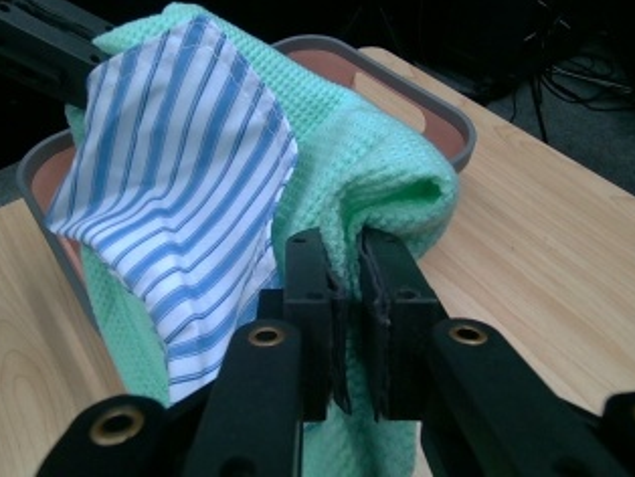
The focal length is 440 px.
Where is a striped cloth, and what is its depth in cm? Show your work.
Pixel: (166, 197)
Edges: (102, 260), (289, 128)
Apparent size = √((289 - 102)² + (260 - 128)²) = 229 px
True size ≈ 6.3 cm
Depth = focal length × true size / apparent size = 440 × 6.3 / 229 = 12.1 cm
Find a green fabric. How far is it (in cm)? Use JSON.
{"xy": [375, 178], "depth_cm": 9.6}
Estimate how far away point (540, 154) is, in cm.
41.2
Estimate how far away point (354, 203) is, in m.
0.101
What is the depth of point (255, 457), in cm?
4.8
